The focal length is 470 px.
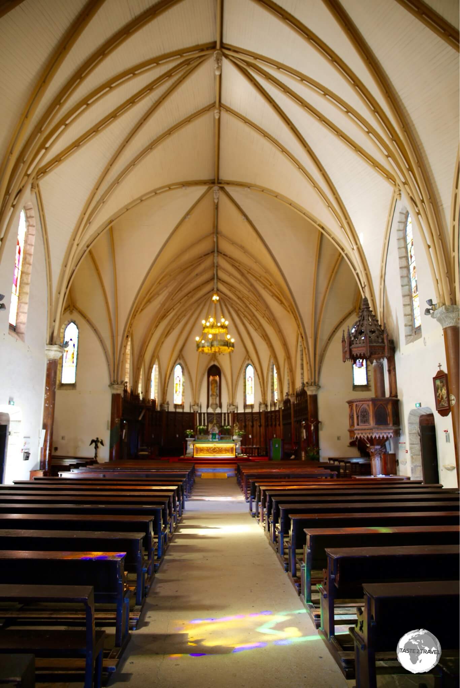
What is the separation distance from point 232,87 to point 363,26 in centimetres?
682

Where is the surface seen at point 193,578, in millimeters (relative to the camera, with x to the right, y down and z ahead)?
(-513, 3291, 6598)

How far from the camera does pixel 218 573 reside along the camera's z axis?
682 centimetres

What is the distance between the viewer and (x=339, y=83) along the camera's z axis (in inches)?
563

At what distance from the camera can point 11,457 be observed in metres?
15.2

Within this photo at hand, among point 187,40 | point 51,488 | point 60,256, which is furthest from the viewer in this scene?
point 60,256

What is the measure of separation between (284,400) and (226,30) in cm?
2418

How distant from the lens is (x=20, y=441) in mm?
15625

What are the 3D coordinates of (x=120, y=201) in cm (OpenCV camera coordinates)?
(-472, -614, 2022)

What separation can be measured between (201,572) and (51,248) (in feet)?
46.4

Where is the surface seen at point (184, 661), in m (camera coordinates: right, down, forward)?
(-0.40, 2.78, 4.10)

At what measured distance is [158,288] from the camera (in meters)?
30.7

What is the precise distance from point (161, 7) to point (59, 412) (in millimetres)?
21250

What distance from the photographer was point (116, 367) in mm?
27328

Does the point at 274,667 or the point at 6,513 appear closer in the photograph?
the point at 274,667

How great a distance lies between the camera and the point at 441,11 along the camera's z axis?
10.2 meters

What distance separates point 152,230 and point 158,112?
8192 mm

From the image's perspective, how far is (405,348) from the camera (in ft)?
52.2

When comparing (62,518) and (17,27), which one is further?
(17,27)

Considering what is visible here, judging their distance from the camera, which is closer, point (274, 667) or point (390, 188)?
point (274, 667)

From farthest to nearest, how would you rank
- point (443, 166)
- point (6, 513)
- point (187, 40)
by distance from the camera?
1. point (187, 40)
2. point (443, 166)
3. point (6, 513)

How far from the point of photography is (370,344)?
1659cm

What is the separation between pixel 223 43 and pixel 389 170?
283 inches
